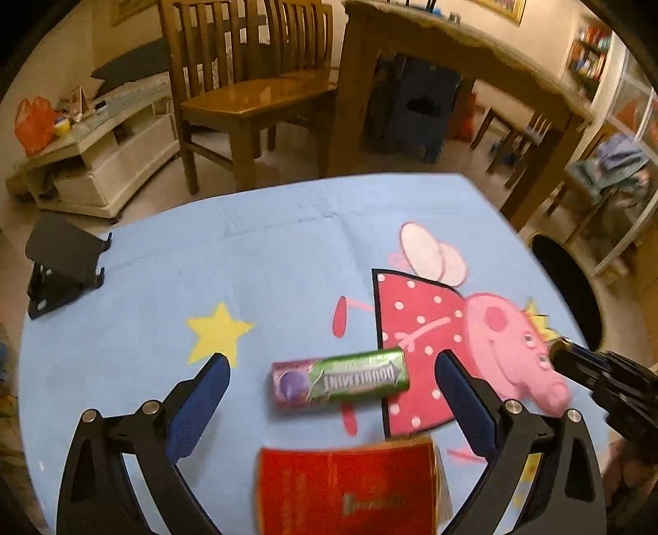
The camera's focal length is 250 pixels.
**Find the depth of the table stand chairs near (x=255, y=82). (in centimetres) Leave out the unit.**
67.2

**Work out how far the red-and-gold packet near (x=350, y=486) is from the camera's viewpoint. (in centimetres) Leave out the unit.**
9.5

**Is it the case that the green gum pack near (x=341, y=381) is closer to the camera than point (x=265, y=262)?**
yes

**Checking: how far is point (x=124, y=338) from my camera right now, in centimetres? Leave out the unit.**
14.3

